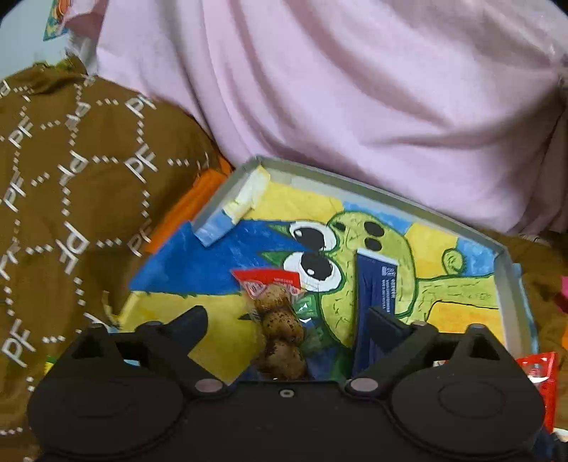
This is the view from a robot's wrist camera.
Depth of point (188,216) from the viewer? 0.247 m
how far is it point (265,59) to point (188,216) 0.204 m
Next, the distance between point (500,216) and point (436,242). 0.139 m
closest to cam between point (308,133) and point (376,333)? point (376,333)
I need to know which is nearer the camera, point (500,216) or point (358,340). point (358,340)
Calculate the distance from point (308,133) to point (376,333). 0.239 m
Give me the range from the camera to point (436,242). 0.279 m
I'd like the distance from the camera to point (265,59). 0.259 m
